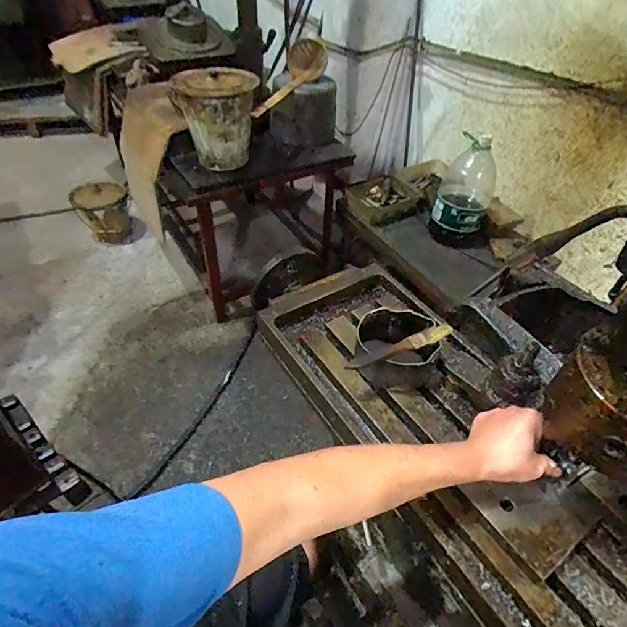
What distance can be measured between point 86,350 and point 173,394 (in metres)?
0.41

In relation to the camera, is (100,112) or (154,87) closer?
(154,87)

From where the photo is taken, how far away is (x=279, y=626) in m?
0.56

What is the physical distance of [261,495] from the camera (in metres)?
0.32

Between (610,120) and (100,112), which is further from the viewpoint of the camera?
(100,112)

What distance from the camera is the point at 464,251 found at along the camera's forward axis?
1.52 m

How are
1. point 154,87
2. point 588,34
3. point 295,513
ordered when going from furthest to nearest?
point 154,87 → point 588,34 → point 295,513

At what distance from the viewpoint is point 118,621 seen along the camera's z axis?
8.70 inches

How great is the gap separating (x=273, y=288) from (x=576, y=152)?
126.0cm

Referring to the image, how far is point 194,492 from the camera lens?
29.0cm

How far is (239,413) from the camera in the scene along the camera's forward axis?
153.7cm

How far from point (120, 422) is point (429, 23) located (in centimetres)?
197.3

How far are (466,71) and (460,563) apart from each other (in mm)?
1873

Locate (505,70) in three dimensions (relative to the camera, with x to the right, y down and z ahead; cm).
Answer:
(71.4, -90.5, 158.2)

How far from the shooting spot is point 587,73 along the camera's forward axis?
1334 millimetres

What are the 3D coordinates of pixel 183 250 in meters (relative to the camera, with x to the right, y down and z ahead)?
(-0.622, -0.303, 2.039)

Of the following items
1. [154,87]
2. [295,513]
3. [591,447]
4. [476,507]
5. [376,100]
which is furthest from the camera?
[376,100]

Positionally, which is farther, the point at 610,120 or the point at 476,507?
the point at 610,120

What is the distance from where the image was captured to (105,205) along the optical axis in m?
1.95

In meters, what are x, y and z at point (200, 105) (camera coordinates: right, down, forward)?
(-0.318, -0.586, 1.202)

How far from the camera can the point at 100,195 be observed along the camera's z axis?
1.94 metres

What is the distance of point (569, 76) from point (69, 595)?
5.827 feet

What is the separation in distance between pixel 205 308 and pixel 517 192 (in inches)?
53.06
